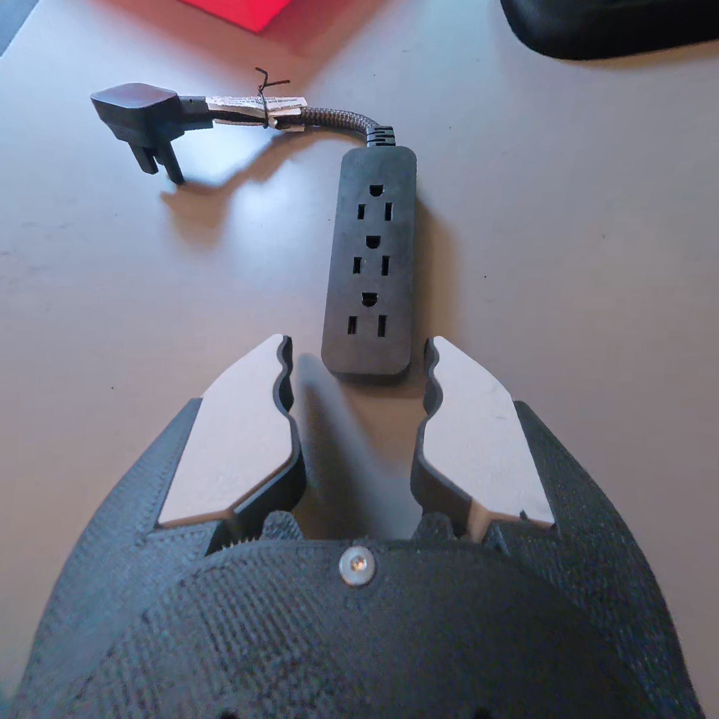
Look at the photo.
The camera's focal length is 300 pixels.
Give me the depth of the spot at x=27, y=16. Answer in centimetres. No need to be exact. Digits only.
26
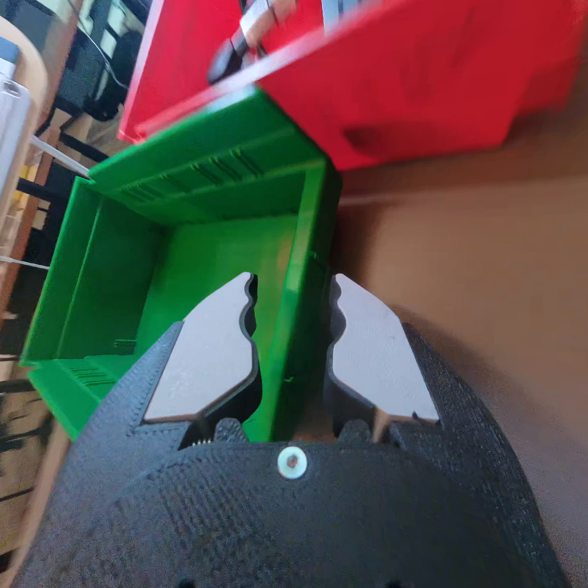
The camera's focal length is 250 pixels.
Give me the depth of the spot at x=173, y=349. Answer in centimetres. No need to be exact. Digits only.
8
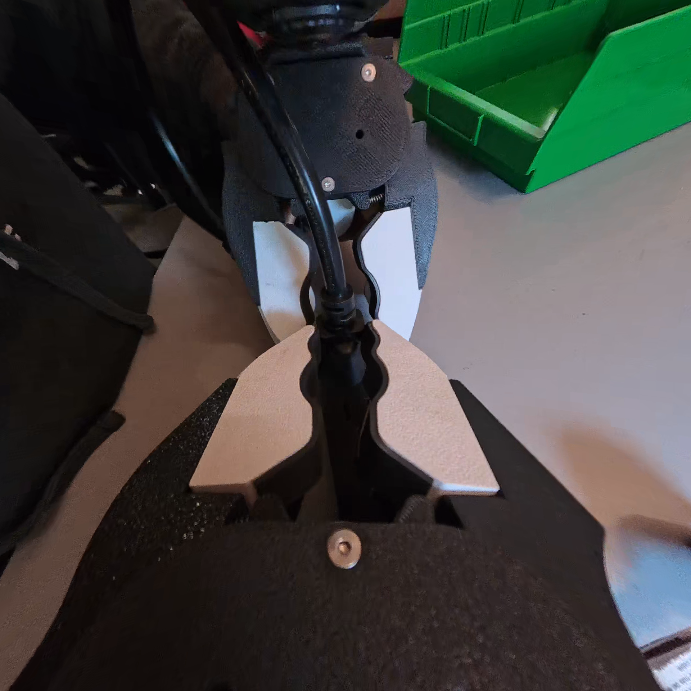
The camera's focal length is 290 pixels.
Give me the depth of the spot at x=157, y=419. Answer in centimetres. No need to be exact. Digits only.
19
